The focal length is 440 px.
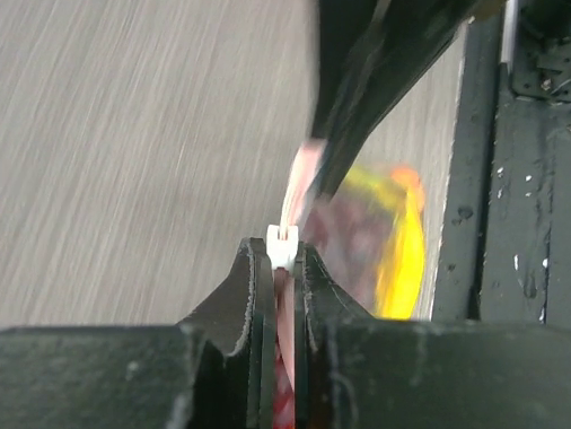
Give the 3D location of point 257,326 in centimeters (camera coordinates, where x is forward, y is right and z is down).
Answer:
(8.3, -0.5, 2.1)

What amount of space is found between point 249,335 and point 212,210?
389 mm

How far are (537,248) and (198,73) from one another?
1.324 ft

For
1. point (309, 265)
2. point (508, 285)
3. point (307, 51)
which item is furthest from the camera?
point (307, 51)

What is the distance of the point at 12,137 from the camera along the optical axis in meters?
0.50

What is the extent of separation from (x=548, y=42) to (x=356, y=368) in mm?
555

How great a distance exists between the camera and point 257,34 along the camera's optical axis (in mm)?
513

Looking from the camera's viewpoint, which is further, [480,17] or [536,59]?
[536,59]

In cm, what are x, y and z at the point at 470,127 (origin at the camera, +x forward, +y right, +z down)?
(47.6, 20.1, -9.6)

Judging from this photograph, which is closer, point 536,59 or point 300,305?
point 300,305

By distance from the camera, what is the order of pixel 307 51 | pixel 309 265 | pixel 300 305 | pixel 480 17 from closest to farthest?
1. pixel 300 305
2. pixel 309 265
3. pixel 480 17
4. pixel 307 51

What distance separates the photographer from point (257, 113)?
485 millimetres

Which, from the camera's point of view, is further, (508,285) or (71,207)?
(71,207)

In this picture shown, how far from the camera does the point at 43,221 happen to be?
467 mm

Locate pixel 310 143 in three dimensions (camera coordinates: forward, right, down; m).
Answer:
(0.142, 0.008, -0.023)

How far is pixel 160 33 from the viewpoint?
522 mm

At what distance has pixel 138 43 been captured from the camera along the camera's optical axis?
52.0cm

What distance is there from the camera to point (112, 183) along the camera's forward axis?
474 millimetres

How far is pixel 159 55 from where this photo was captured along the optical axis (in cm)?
51.3

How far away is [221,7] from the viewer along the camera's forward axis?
52.6 centimetres

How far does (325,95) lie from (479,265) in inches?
14.21

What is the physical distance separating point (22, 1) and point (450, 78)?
534mm

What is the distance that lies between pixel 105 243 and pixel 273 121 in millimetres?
217
